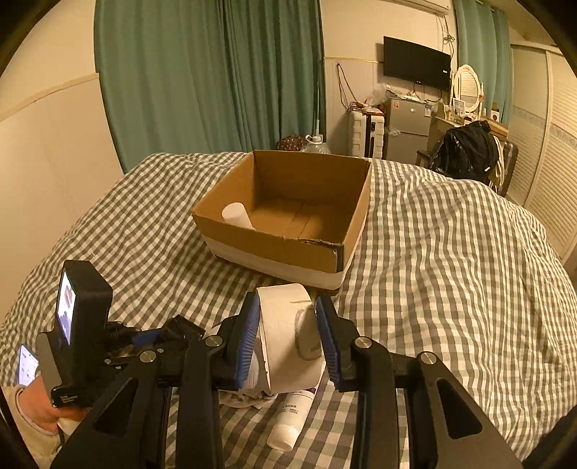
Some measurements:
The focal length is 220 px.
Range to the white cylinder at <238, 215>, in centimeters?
From the lens, the white cylinder at <238, 215> is about 28.9 cm away.
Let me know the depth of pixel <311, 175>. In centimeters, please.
Measured from the camera, pixel <311, 175> is 38.4 cm away.
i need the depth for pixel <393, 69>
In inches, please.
Seen from the camera, pixel <393, 69> lies at a depth of 56.6 in.
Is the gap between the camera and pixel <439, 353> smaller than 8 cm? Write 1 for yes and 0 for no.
0
